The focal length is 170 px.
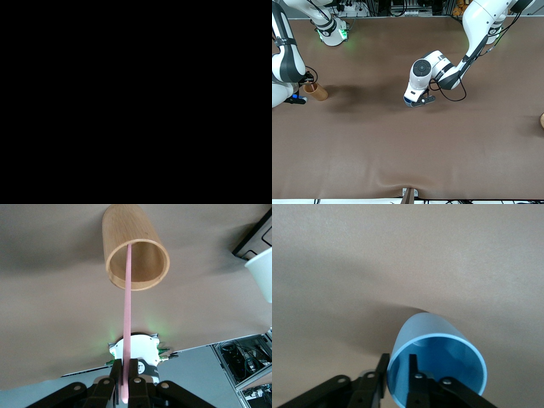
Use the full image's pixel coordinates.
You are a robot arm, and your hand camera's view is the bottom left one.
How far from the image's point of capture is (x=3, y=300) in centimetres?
36.1

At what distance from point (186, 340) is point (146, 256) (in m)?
0.521

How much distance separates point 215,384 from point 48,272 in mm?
1300

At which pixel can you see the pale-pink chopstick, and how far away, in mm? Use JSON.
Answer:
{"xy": [126, 306], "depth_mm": 184}

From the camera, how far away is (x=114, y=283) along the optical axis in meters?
0.226

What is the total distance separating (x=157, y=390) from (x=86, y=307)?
0.354 metres

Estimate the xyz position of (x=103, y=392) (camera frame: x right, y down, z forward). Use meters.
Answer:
(-0.021, 0.054, 0.103)

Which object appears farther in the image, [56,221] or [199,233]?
[199,233]

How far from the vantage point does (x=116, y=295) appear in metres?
0.413

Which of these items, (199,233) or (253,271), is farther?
(199,233)

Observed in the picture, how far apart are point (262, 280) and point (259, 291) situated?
0.281 m

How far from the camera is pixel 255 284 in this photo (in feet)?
1.596

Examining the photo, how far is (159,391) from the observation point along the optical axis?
10.5cm

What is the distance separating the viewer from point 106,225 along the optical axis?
23.9 centimetres

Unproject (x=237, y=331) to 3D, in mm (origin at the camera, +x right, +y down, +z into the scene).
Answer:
(444, 108, 719)

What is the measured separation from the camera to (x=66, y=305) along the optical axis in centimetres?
41.0

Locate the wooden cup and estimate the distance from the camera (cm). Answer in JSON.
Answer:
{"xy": [136, 255], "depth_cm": 27.1}

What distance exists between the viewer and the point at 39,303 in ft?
1.271
